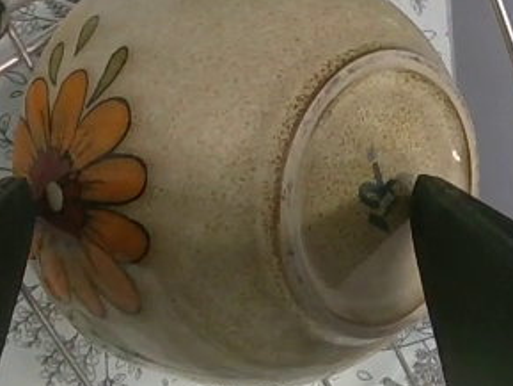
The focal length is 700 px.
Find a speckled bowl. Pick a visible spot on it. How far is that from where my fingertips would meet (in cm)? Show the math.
Where the fingertips would meet: pixel (219, 194), depth ≈ 14.9 cm
Speckled bowl: pixel (244, 176), depth ≈ 12.1 cm
Ahead = object depth - fingertip depth = 12.1 - 14.9 = -2.8 cm
Right of the fingertips ≈ 0.4 cm
Down from the fingertips ≈ -0.6 cm
Straight-line distance = √(ahead² + right² + down²) = √((-2.8)² + 0.4² + (-0.6)²) = 2.9 cm
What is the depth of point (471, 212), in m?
0.119
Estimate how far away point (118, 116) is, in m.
0.131
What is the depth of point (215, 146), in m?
0.122
